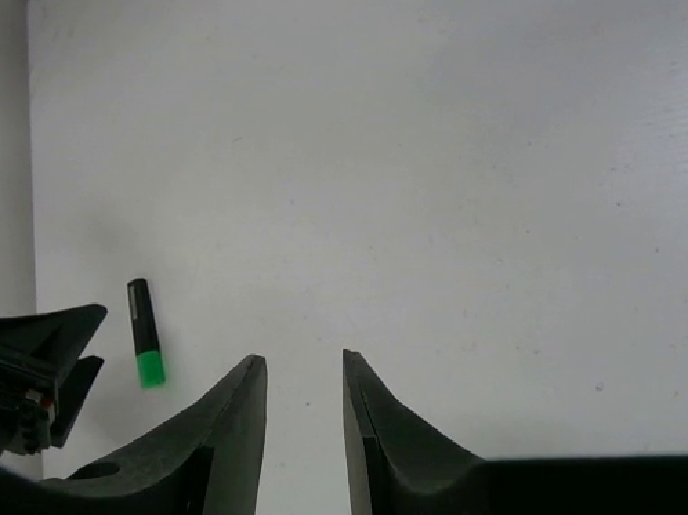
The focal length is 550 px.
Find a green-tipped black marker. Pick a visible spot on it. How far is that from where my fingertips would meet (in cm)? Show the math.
Where the fingertips would meet: at (304, 364), depth ≈ 14.9 cm
Green-tipped black marker: at (149, 365), depth ≈ 49.9 cm
Ahead = object depth - fingertip depth = 49.9 - 14.9 = 35.0 cm
Right of the fingertips ≈ -15.3 cm
Down from the fingertips ≈ 4.6 cm
Distance = √(ahead² + right² + down²) = √(35.0² + (-15.3)² + 4.6²) = 38.5 cm
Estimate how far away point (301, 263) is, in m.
0.395
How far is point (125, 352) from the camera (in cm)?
55.0
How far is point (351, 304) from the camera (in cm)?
36.7
